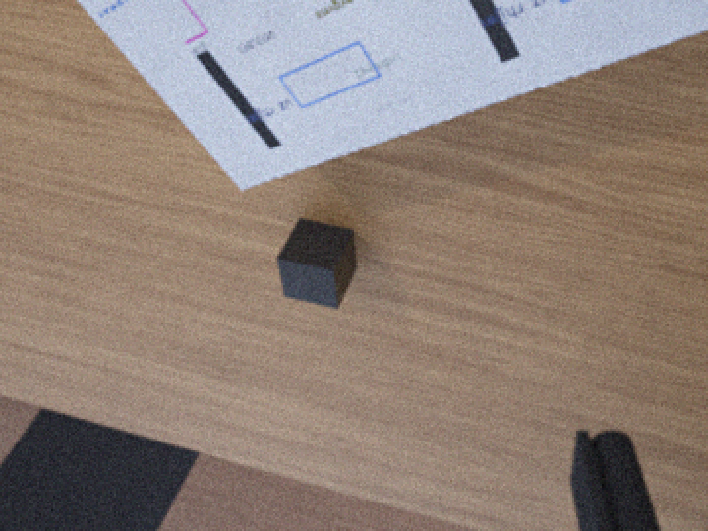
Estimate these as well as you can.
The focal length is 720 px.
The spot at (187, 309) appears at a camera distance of 520 mm.
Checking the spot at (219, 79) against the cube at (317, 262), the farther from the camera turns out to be the cube at (317, 262).
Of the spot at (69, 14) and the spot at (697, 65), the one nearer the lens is the spot at (697, 65).
